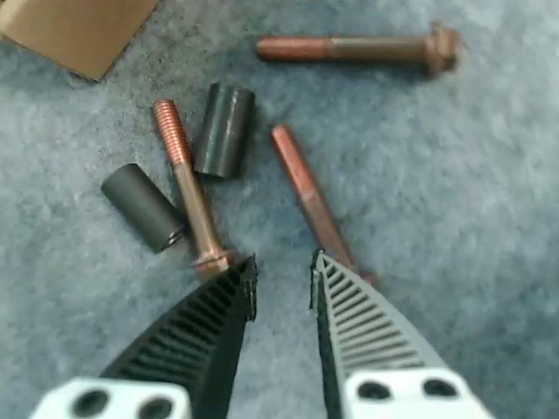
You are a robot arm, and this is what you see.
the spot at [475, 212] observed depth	6 inches.
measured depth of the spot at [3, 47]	7 inches.
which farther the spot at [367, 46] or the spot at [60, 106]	The spot at [60, 106].
